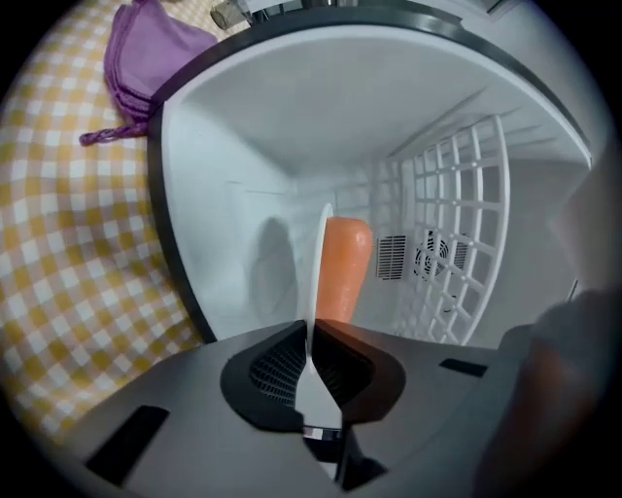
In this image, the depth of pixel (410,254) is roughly 226 millimeters.
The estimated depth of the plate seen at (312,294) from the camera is 98 millimeters.
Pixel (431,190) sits 178 millimeters from the camera.
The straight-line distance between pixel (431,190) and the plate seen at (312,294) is 234 millimeters.
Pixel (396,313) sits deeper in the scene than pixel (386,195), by 68 millimeters.
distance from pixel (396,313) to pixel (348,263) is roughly 249 millimeters
